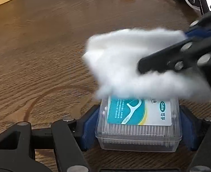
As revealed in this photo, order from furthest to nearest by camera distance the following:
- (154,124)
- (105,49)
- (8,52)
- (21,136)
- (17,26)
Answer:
(17,26)
(8,52)
(105,49)
(154,124)
(21,136)

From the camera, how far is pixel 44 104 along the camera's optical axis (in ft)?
0.603

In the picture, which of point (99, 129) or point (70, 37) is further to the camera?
point (70, 37)

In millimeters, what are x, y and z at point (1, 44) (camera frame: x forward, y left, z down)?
(271, 152, -53)

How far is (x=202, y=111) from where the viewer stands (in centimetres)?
16.2

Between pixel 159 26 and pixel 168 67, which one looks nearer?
pixel 168 67

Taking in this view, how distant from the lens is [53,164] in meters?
0.138

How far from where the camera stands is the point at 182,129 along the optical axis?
11.1cm

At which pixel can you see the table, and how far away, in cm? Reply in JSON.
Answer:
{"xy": [22, 57], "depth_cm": 24.2}

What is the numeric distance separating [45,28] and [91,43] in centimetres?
17.2

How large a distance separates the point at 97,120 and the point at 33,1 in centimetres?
35.2

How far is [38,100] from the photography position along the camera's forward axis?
188 mm

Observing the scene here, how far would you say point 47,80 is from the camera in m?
0.207

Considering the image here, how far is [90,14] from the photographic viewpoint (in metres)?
0.310

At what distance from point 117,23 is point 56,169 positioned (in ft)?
0.697

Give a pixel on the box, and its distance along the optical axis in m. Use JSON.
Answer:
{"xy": [139, 129], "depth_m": 0.119}

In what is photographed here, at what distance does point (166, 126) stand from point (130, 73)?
0.139ft

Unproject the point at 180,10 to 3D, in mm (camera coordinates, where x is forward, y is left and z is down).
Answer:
(302, -118, -119)

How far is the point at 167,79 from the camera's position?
4.65 inches
